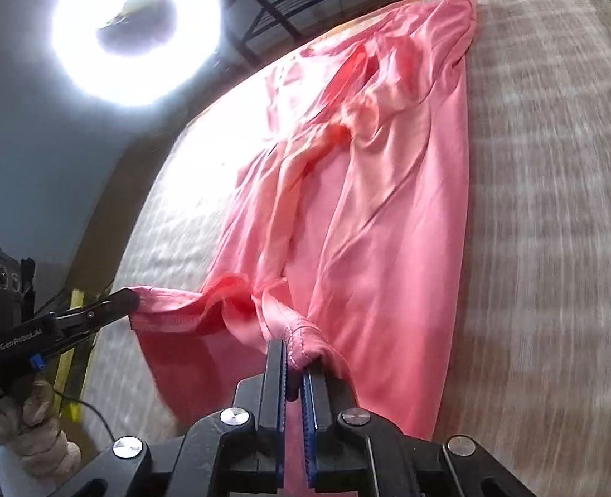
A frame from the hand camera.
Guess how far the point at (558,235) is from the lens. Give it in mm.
It's roughly 137 millimetres from the lens.
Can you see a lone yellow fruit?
no
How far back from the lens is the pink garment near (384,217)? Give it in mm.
About 209 millimetres from the camera.
